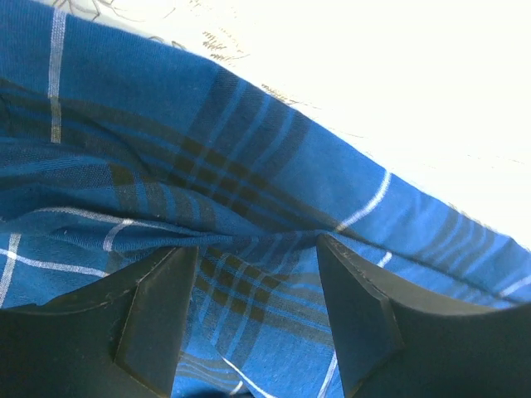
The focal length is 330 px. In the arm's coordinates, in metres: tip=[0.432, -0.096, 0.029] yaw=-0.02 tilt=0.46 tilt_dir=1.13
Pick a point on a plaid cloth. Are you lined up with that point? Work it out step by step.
Plaid cloth: at (138, 148)
Where the gripper would land: (256, 241)
Error right in the picture: about -0.046 m
Error up in the picture: about 0.045 m
Picture right, in the arm's axes = (cos(yaw), sin(yaw)) = (cos(-0.02), sin(-0.02)) = (1.000, -0.020)
Picture up, in the arm's axes = (-sin(yaw), cos(yaw)) = (0.020, 1.000)
Move = error right * picture right + error up * picture up = -0.046 * (1.000, -0.020) + 0.045 * (0.020, 1.000) = (-0.045, 0.046) m
Target = tip + move = (0.432, -0.096) + (-0.045, 0.046) = (0.387, -0.050) m
Length of the move = sqrt((-0.045)^2 + 0.046^2) = 0.064 m
Lined up (within 0.02 m)? 0.064 >= 0.02, so no
